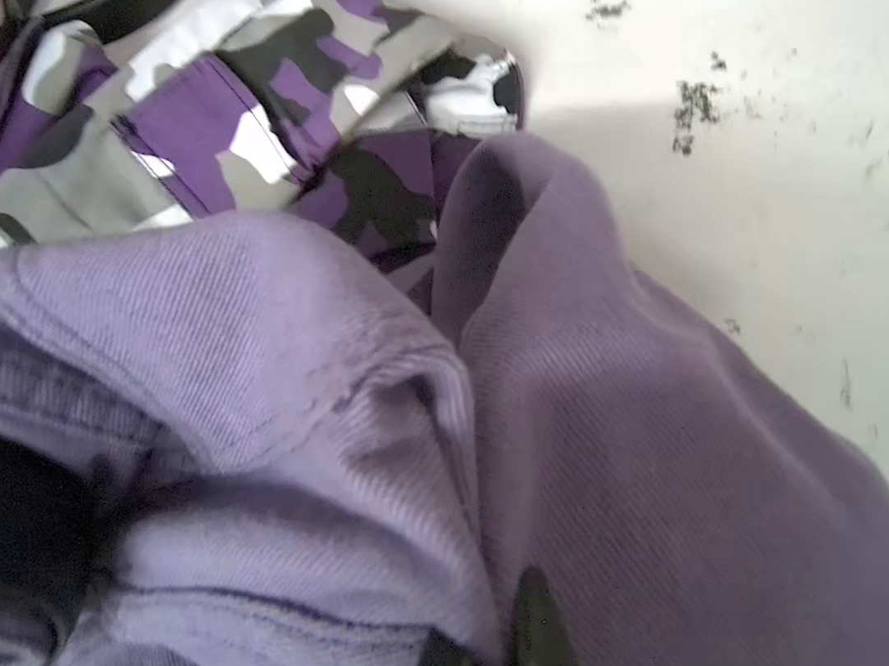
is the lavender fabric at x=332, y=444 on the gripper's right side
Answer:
no
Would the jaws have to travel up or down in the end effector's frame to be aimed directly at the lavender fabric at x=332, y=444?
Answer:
Up.
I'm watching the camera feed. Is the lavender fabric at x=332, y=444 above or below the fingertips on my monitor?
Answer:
Above.
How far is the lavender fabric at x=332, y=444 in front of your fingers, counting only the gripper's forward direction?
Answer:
6 millimetres forward.
